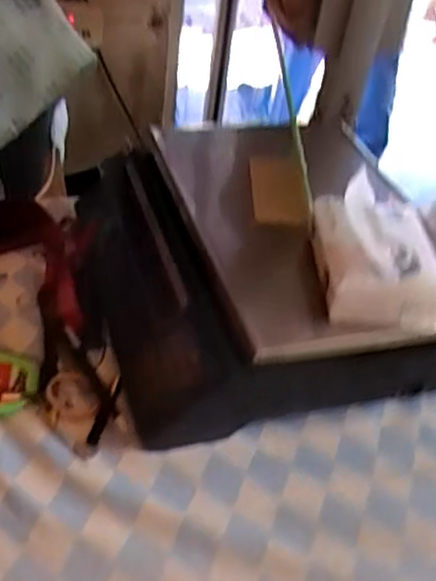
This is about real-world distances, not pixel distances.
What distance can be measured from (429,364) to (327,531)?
0.17 metres

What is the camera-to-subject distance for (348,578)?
0.48 meters

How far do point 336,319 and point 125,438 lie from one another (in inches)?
7.70

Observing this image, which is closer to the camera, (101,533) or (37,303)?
(101,533)

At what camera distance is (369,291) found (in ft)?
1.68

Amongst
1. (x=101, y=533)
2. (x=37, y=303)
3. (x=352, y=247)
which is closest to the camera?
(x=101, y=533)

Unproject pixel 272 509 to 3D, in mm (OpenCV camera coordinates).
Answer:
(42, 171, 510)

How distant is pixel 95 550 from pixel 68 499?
1.88 inches

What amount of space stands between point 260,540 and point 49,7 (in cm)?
77.5

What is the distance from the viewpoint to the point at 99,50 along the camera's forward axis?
4.499 feet

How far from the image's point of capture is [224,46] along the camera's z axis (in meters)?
1.42

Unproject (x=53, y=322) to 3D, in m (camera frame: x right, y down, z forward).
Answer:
(-0.154, 0.032, 0.623)

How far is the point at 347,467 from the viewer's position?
547 millimetres

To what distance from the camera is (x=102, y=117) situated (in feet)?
4.80

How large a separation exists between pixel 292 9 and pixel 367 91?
5.168 feet

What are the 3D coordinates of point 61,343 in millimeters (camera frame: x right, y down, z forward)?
(-142, 50, 604)

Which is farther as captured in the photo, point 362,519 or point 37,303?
point 37,303

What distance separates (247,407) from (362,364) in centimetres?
9.9

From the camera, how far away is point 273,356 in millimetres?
500

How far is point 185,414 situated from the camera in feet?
1.74

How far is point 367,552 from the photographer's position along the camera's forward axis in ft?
1.62

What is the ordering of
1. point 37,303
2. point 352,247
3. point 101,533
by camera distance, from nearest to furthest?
point 101,533 < point 352,247 < point 37,303

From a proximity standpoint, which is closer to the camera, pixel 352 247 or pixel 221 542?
pixel 221 542
